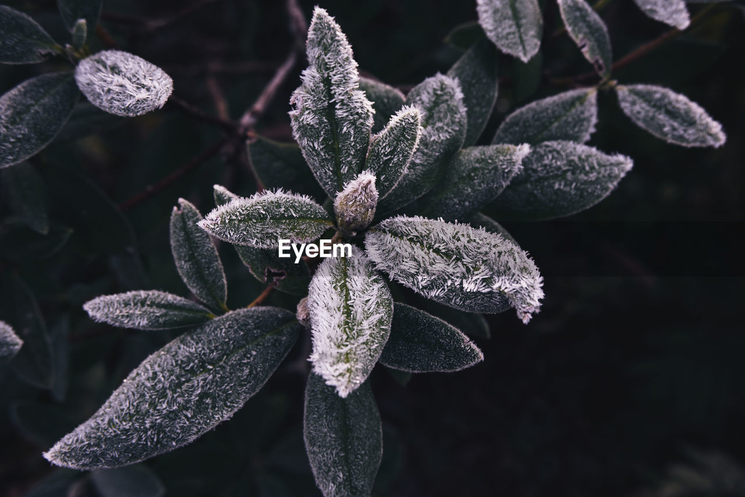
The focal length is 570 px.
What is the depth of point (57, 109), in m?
0.181
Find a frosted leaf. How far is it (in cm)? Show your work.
Pixel: (183, 390)
Edges: (61, 465), (294, 318)
Span in the image = √((294 - 61)² + (465 - 318)²) = 275 px
Physical span ≈ 7.3 cm
Distance = focal length × physical span / span in the image = 570 × 7.3 / 275 = 15.1 cm
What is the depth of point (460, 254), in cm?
14.2
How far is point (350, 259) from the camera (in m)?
0.155
